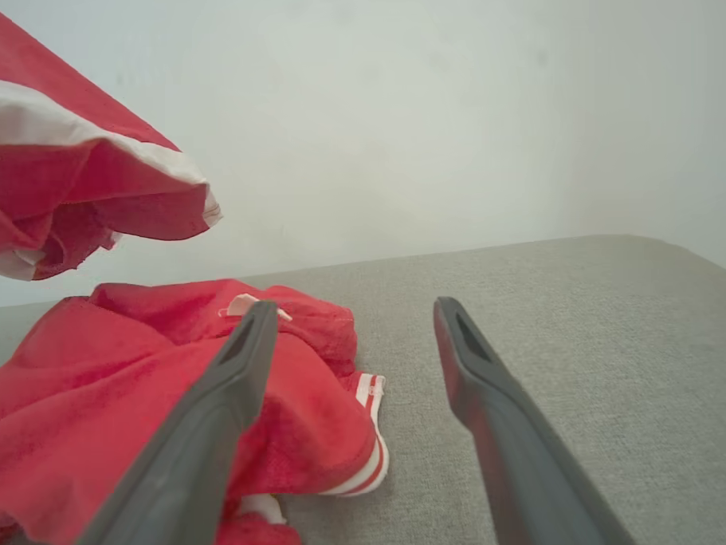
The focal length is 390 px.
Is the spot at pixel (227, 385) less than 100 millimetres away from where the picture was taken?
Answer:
Yes
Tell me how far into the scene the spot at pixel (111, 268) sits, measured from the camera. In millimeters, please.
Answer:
683 millimetres
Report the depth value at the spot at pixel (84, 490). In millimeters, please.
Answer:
125 millimetres
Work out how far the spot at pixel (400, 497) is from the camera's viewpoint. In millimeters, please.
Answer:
194 millimetres
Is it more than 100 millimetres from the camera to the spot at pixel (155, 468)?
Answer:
No
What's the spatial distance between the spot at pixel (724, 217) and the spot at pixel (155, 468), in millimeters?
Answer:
862 millimetres
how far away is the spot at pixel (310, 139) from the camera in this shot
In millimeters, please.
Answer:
601 millimetres
